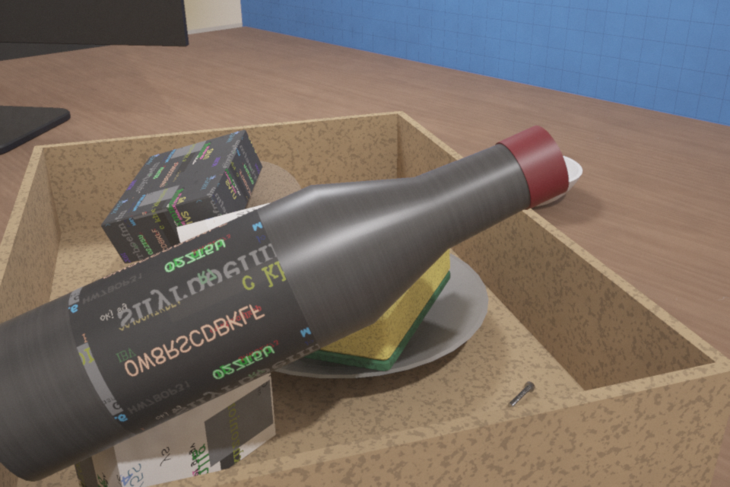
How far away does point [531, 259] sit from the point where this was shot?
42.6 centimetres.
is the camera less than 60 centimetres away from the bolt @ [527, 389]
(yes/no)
Yes.
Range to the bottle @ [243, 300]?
25.1 centimetres.
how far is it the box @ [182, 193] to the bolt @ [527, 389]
22.0 centimetres.
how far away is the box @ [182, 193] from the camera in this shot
40.9 centimetres.
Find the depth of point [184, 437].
31.0 centimetres.
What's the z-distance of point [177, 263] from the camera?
25.8 centimetres.
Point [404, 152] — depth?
62.0 centimetres.
